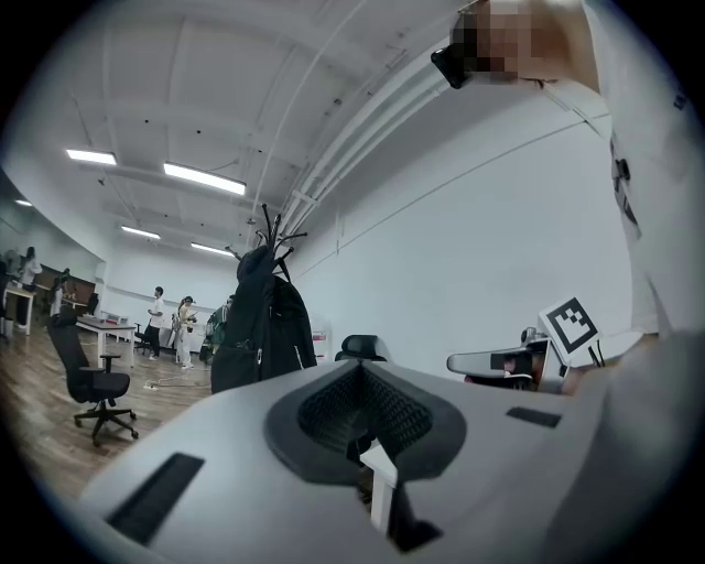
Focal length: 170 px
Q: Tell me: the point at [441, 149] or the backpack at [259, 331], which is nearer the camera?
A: The backpack at [259, 331].
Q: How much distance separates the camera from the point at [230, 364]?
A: 35.4 centimetres.
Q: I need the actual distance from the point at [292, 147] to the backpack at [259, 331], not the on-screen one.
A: 255.2 centimetres.
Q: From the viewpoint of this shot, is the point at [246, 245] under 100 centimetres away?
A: Nope.
